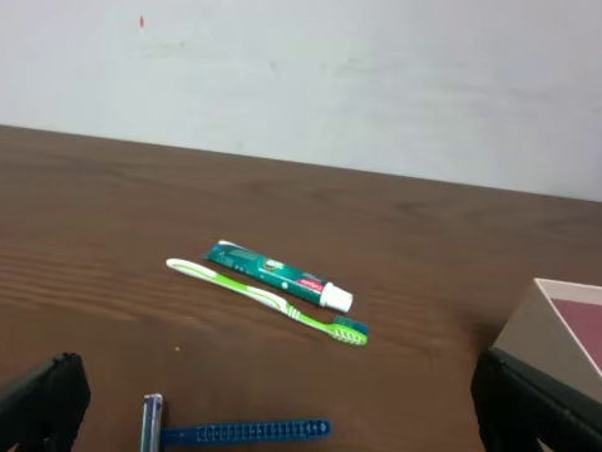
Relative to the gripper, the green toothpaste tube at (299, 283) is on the right.
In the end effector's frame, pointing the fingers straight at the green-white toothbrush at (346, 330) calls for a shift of 61 millimeters to the right and 144 millimeters down.
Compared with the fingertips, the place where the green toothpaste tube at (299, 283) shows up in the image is higher.
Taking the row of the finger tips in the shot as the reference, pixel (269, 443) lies below it.
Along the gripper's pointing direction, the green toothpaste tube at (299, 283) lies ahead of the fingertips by 223 millimeters.
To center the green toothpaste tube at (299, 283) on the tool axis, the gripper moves 25 millimeters to the right and 125 millimeters down.
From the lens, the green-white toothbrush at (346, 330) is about 324 millimeters away.
